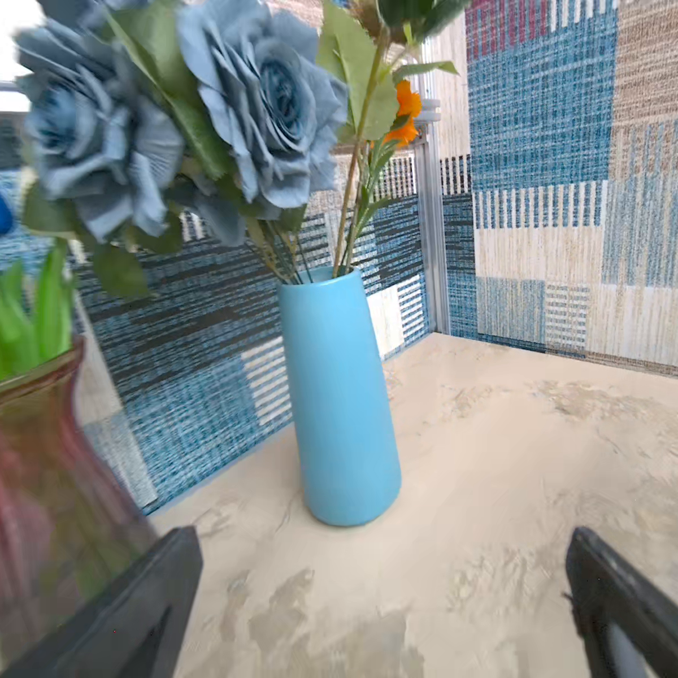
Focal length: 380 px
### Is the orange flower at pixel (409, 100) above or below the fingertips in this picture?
above

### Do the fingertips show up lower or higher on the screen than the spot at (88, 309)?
lower

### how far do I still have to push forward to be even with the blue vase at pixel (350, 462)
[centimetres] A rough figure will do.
19 centimetres

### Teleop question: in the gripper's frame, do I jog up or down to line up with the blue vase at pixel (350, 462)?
down

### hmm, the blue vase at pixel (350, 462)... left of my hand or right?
left

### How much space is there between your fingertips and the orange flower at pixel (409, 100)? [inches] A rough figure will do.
15 inches

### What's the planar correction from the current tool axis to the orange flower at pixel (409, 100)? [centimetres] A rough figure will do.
right by 3 centimetres; up by 11 centimetres

